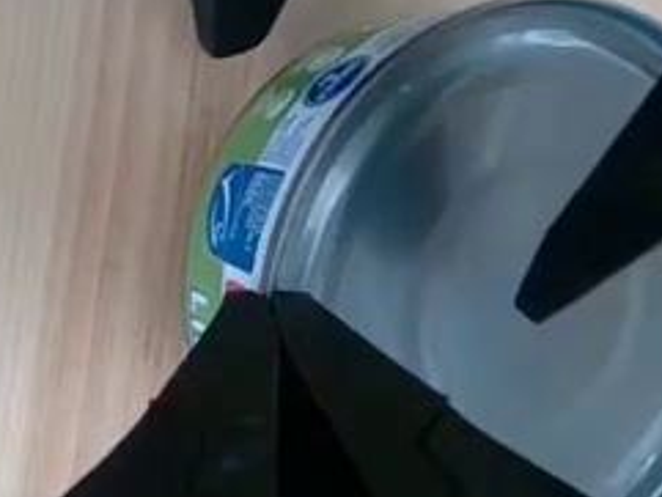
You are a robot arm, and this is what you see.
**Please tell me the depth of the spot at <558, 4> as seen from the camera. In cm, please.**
Its depth is about 13 cm.

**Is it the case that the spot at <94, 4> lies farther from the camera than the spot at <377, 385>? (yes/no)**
Yes.

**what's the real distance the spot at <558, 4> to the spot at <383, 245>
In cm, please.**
Best guess: 4 cm.

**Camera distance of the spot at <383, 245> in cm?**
12 cm.

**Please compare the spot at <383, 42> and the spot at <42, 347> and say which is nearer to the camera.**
The closer one is the spot at <383, 42>.

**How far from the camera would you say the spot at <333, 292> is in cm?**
The camera is 12 cm from the spot at <333, 292>.

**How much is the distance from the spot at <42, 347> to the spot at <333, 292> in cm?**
About 6 cm, straight-line.

